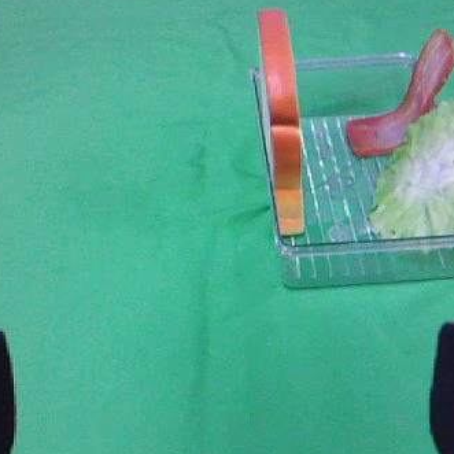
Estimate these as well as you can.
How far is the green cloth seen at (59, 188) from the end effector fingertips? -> 16.8in
